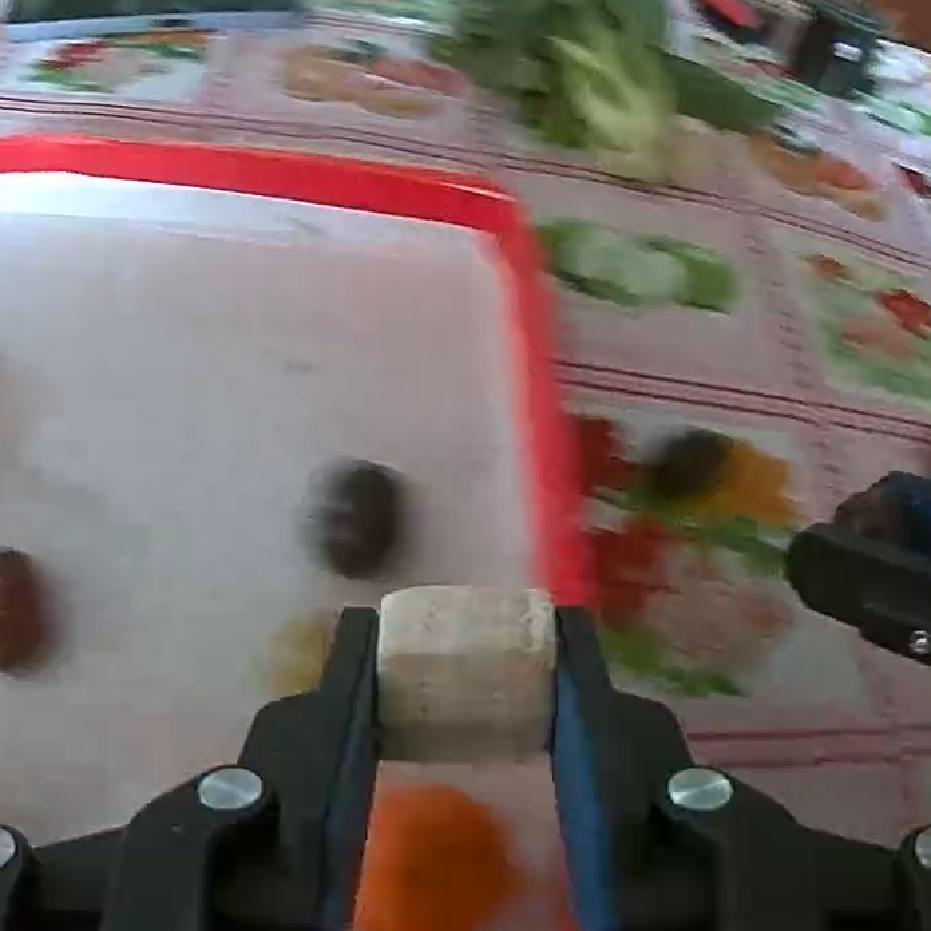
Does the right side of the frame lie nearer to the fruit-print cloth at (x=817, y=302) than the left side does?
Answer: yes
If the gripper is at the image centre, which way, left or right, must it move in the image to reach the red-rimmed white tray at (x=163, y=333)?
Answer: left
